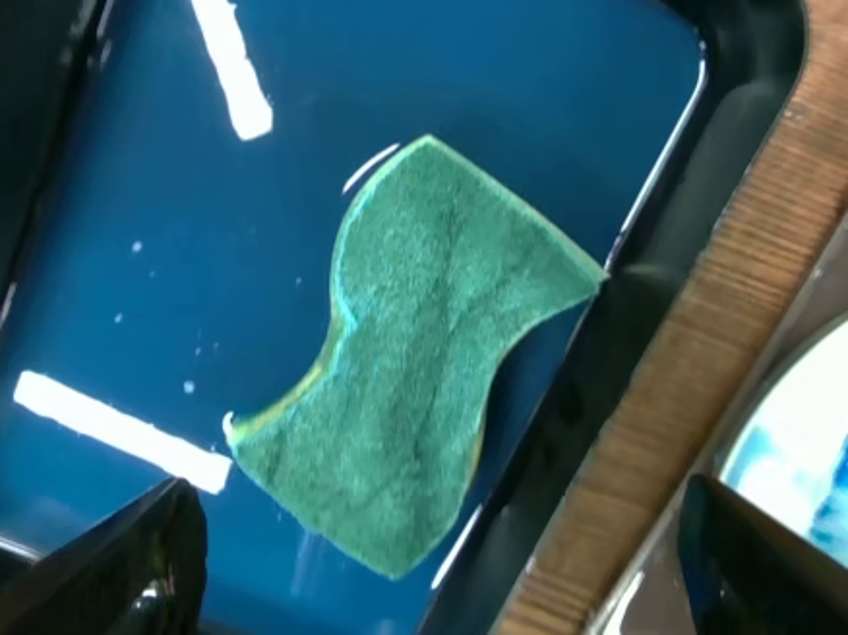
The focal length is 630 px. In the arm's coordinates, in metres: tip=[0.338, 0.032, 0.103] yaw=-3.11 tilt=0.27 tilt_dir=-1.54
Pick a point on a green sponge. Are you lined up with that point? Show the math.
Green sponge: pixel (413, 353)
Spot straight below the gripper: (440, 355)
Error right in the picture ≈ -0.008 m
Error up in the picture ≈ 0.001 m
Picture right, in the arm's axes = (cos(yaw), sin(yaw)) = (cos(-3.11), sin(-3.11)) = (-1.000, -0.032)
Picture up, in the arm's axes = (-sin(yaw), cos(yaw)) = (0.032, -1.000)
Move = error right × picture right + error up × picture up = -0.008 × (-1.000, -0.032) + 0.001 × (0.032, -1.000) = (0.008, -0.001) m
New position = tip + move = (0.338, 0.032) + (0.008, -0.001) = (0.346, 0.031) m
Length of the move = √(0.008² + (-0.001)²) = 0.008 m
Lined up (within 0.02 m)? 0.008 < 0.02, so yes
